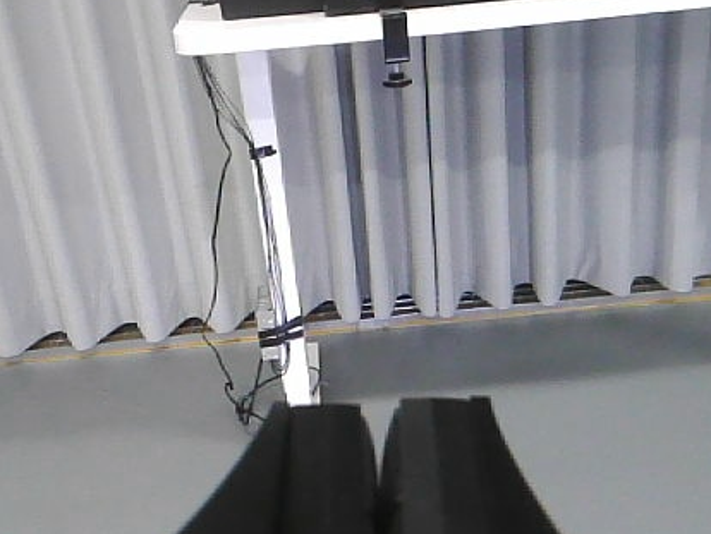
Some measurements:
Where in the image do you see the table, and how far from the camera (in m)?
column 534, row 9, 0.99 meters
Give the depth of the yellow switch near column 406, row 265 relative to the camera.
not in this picture
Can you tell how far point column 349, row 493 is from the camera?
0.10 meters
